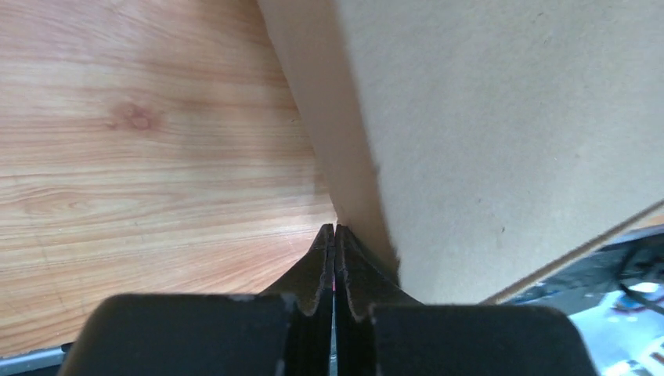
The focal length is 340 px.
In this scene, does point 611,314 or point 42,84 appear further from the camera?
point 611,314

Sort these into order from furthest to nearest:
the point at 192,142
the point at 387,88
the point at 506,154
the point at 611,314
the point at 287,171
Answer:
1. the point at 611,314
2. the point at 287,171
3. the point at 192,142
4. the point at 506,154
5. the point at 387,88

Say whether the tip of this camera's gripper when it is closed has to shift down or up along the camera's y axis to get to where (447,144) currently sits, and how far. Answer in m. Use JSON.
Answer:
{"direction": "up", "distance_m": 0.031}

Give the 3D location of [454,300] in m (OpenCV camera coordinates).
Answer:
(0.043, 0.040, 0.124)

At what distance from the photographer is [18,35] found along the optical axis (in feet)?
0.315

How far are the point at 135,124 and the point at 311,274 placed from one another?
8.5 centimetres

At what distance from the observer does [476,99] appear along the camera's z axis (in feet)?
0.312

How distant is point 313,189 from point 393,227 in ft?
0.223

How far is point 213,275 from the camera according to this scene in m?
0.172

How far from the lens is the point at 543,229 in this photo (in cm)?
12.8

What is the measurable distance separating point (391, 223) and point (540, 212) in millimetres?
62

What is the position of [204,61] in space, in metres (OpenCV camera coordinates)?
(-0.046, -0.045, 0.116)

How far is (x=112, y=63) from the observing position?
0.352 ft

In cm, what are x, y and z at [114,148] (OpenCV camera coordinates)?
(-8.1, -1.6, 12.2)

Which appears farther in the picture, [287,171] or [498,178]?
[287,171]

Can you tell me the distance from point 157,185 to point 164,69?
0.047 m

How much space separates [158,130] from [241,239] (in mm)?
65

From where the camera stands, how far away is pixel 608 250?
0.320 metres

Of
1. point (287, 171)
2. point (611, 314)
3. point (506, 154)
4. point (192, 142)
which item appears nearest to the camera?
point (506, 154)

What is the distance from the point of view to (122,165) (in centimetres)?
12.6

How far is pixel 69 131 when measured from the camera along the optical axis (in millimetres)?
114

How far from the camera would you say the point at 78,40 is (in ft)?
0.332

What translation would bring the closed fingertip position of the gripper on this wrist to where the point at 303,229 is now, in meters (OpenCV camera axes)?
(-0.017, 0.002, 0.026)

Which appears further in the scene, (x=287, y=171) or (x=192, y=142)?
(x=287, y=171)

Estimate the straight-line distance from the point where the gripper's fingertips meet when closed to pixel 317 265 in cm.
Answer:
5.2

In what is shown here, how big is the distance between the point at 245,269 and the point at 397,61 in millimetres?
135

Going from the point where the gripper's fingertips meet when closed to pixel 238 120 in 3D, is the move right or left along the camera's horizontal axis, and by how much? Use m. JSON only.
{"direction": "left", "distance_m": 0.037}
